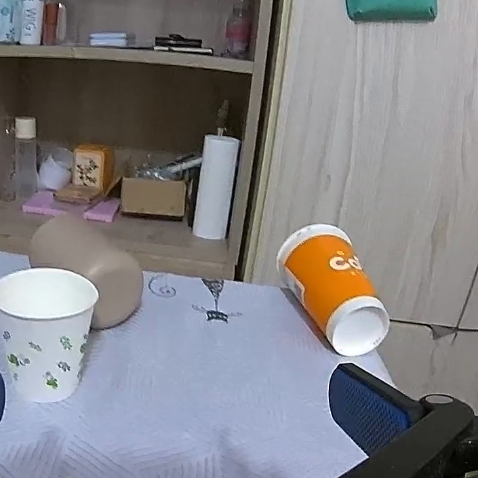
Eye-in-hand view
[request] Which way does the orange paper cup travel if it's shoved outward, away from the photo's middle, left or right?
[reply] Right.
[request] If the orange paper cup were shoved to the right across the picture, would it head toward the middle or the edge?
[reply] The edge.
